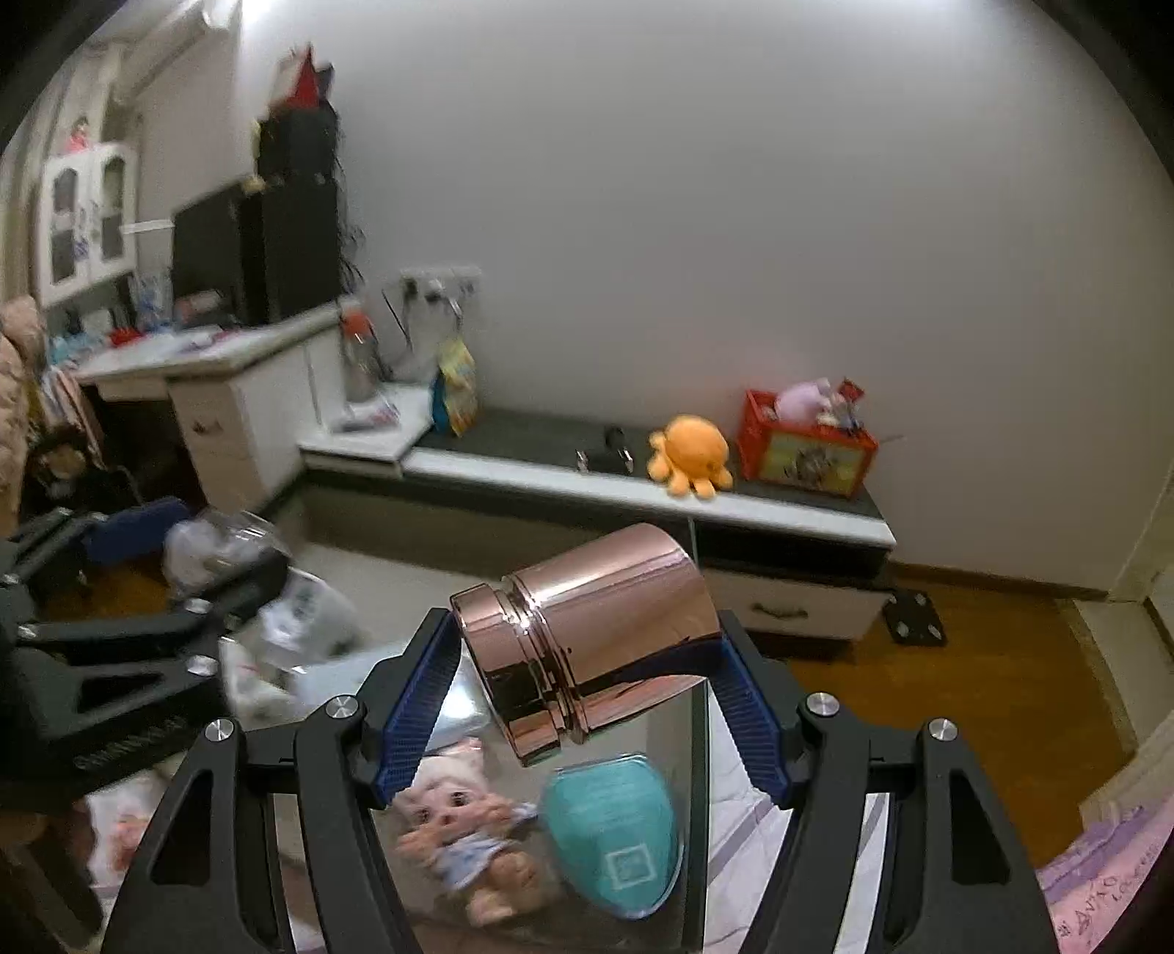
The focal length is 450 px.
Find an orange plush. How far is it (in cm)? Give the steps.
Location: (690, 456)
Opposite edges: (688, 496), (694, 414)
Size in pixels = sqrt((694 - 688)^2 + (496 - 414)^2) = 82 px
True size: about 17.6 cm
Depth = focal length * true size / size in pixels = 450 * 17.6 / 82 = 96.6 cm
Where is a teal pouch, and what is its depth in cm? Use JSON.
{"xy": [617, 830], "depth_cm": 13.4}
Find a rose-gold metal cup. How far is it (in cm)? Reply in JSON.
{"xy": [588, 632], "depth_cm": 9.0}
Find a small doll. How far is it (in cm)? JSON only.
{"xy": [463, 830], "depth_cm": 12.7}
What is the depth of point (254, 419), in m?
0.795
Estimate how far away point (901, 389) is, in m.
1.014
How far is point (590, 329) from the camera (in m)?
1.095
